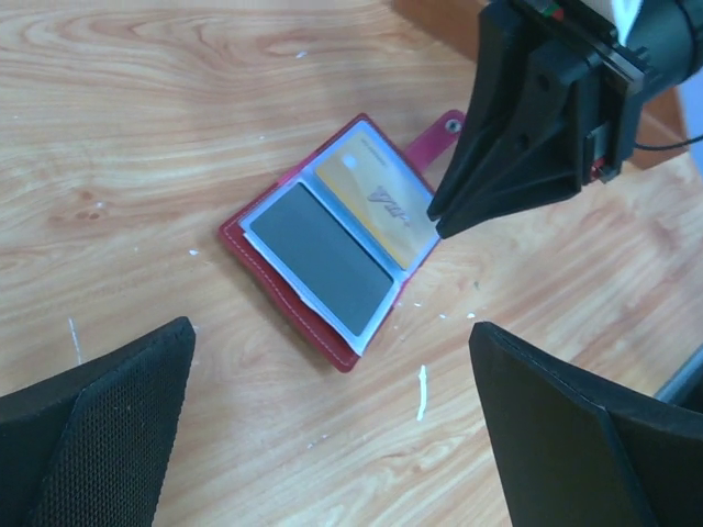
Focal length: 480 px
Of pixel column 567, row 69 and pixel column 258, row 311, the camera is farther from pixel column 258, row 311.
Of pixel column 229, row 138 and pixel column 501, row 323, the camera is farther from pixel column 501, row 323.
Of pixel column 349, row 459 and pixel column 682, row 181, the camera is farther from pixel column 682, row 181.
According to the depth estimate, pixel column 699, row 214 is 57.8 centimetres from the camera.
